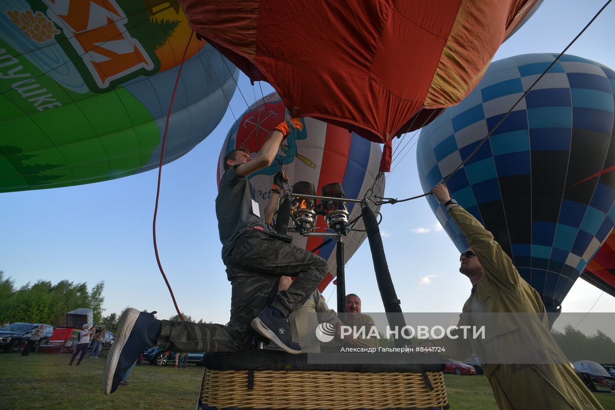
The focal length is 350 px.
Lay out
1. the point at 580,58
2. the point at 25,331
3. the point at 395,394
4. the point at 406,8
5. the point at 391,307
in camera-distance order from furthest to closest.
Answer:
the point at 25,331, the point at 580,58, the point at 406,8, the point at 391,307, the point at 395,394

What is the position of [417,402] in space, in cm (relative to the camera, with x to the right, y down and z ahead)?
(41, 73, 128)

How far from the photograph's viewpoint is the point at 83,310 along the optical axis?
22.1 metres

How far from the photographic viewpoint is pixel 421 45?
2.73 meters

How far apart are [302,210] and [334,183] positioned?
31 centimetres

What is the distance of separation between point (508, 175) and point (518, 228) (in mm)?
1233

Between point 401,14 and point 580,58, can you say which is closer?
point 401,14

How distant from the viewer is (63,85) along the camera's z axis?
5.41m

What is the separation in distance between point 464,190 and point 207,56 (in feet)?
21.7

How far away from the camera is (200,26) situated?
105 inches

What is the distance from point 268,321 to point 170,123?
6.46 meters

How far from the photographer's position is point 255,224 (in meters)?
1.70

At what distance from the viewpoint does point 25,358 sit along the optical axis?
943 centimetres

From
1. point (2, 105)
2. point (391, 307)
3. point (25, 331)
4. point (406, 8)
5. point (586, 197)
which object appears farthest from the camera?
point (25, 331)

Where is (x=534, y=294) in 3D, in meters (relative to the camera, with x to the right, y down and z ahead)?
(1.27, 0.50, 1.95)

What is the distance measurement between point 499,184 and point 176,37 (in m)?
7.38

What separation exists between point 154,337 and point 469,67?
3119 mm

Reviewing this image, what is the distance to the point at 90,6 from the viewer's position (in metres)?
4.82

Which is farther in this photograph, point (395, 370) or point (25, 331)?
point (25, 331)

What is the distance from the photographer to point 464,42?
2.87 m

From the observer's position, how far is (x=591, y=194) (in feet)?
25.3

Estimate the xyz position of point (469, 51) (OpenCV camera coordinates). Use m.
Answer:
(1.37, -1.30, 2.93)

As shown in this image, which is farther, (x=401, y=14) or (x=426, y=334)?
(x=401, y=14)
